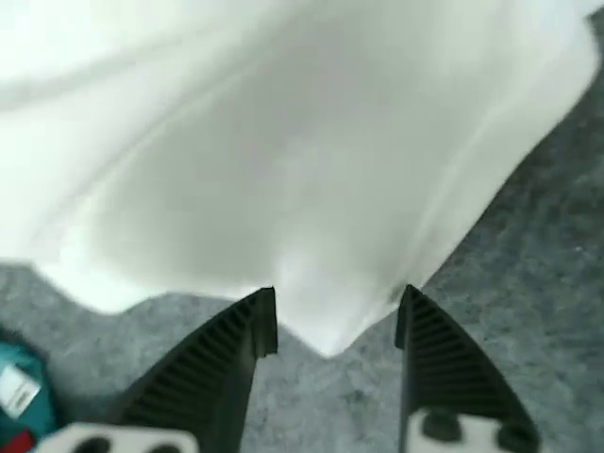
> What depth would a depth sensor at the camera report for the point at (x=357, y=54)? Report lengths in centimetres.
12.5 cm.
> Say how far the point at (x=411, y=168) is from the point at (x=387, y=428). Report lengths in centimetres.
9.4 cm.
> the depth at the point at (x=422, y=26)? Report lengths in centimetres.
12.0 cm.
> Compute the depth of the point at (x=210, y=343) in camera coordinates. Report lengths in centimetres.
11.1 cm.
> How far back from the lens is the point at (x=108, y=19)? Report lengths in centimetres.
13.4 cm.
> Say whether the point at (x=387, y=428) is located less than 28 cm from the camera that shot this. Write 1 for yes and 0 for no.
1
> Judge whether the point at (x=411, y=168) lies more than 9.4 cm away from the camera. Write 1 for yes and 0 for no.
1
